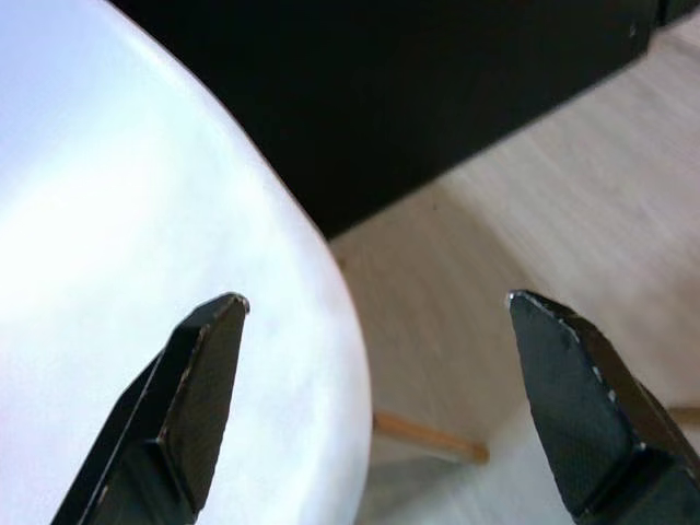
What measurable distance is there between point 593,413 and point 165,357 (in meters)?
0.075

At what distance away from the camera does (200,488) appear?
80 mm

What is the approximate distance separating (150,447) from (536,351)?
0.076m

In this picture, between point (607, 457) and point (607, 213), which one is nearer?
point (607, 457)

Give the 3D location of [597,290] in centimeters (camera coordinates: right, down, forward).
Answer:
(32.6, 3.9, 59.4)

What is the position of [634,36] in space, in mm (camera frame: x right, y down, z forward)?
(477, -382, 753)

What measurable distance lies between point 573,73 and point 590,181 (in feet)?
0.632

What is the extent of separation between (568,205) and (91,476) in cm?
75.2

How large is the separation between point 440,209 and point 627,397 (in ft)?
2.520

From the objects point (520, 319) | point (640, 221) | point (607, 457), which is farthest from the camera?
point (640, 221)

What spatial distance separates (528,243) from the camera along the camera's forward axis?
0.692 meters

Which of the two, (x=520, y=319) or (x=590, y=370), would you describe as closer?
(x=590, y=370)

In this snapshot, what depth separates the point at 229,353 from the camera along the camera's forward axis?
95 mm

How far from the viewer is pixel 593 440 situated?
75 millimetres

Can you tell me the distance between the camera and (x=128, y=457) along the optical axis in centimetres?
6.5

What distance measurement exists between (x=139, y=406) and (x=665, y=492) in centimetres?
8.0

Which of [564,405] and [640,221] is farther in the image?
[640,221]

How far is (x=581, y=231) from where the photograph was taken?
2.159 ft

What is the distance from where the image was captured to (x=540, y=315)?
94mm

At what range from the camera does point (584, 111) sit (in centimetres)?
80.2

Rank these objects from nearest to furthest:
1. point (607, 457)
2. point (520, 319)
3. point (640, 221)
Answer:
point (607, 457), point (520, 319), point (640, 221)

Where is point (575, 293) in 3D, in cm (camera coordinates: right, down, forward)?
(30.2, 4.4, 60.4)

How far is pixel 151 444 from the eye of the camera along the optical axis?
0.216 ft
